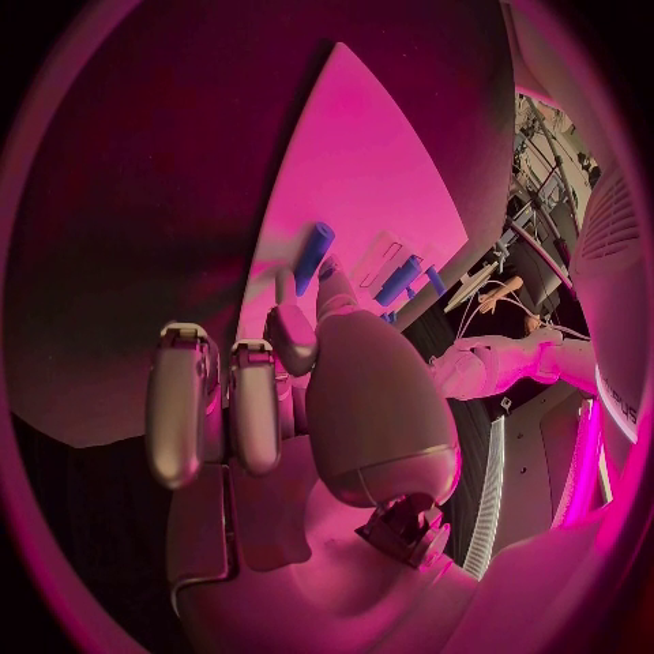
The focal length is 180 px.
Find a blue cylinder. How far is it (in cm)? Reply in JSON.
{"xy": [409, 271], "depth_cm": 18.1}
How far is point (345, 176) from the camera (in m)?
0.096
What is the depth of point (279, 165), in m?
0.078
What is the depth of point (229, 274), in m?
0.115
